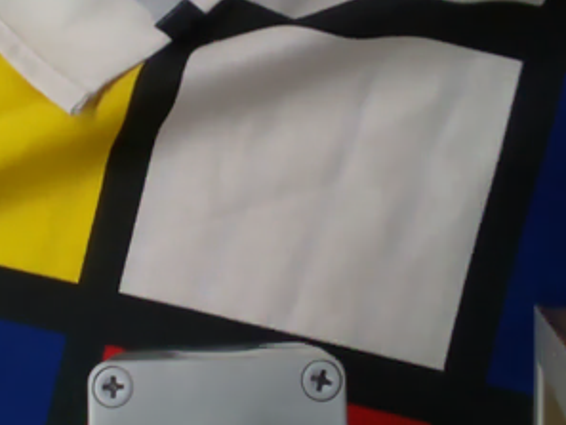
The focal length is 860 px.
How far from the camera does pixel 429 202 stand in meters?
0.43

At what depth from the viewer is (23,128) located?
409 millimetres

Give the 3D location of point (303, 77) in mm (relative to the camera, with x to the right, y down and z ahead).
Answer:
(10, -66, 421)

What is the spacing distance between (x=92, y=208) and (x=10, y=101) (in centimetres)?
6.5

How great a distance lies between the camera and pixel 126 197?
1.387 feet

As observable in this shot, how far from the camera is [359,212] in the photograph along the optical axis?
0.43m

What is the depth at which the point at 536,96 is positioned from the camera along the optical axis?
431 mm

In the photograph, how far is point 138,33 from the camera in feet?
1.33

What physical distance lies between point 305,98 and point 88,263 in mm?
135

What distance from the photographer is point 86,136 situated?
1.346 feet

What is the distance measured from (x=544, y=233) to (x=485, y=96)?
0.242 feet

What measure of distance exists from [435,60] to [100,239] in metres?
0.19

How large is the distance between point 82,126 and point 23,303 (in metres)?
0.09

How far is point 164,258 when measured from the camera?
1.393ft

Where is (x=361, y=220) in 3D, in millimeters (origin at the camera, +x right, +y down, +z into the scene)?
(39, 4, 429)

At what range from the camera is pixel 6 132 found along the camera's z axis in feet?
1.34

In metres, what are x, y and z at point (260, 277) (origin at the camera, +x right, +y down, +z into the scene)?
(-0.011, 0.032, 0.427)

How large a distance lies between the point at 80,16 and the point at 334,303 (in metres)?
0.19
